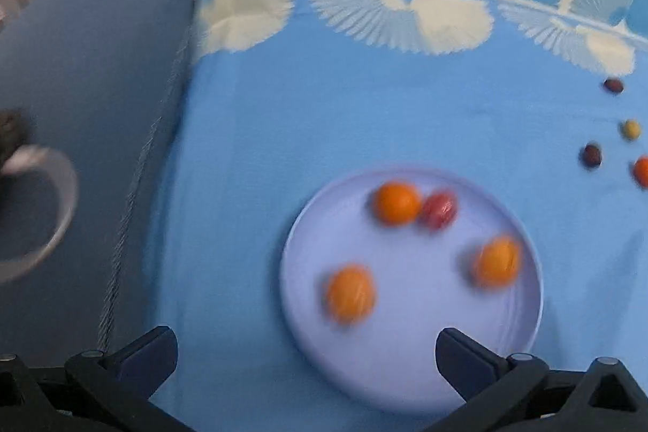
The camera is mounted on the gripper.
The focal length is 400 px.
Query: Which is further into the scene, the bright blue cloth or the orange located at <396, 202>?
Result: The bright blue cloth is the more distant one.
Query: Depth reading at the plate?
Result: Somewhere near 26.4 centimetres.
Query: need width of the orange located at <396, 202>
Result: 3.9 centimetres or so.
